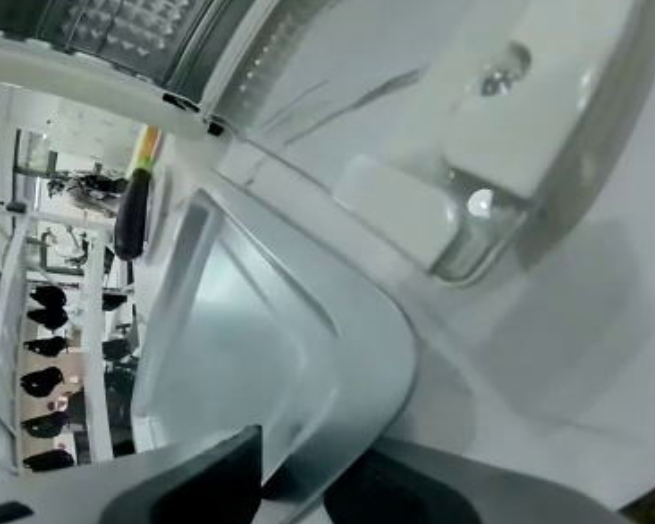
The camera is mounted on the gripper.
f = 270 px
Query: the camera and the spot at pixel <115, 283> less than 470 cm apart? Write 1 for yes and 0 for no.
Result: 1
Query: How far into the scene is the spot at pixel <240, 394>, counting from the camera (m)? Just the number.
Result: 0.136
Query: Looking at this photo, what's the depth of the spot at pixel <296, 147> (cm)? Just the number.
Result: 15.1
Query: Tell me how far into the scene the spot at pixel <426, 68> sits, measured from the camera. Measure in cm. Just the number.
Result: 10.5
